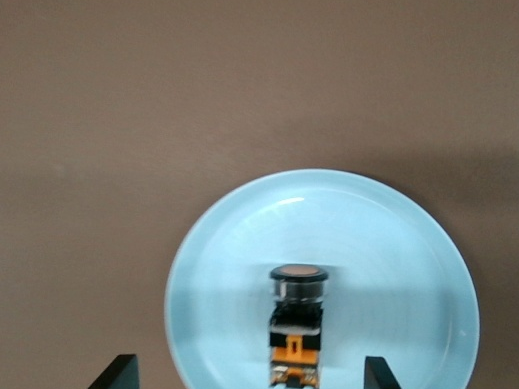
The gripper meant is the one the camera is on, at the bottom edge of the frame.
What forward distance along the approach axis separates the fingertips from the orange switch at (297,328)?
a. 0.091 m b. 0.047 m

b

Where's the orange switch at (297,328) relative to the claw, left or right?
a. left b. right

b

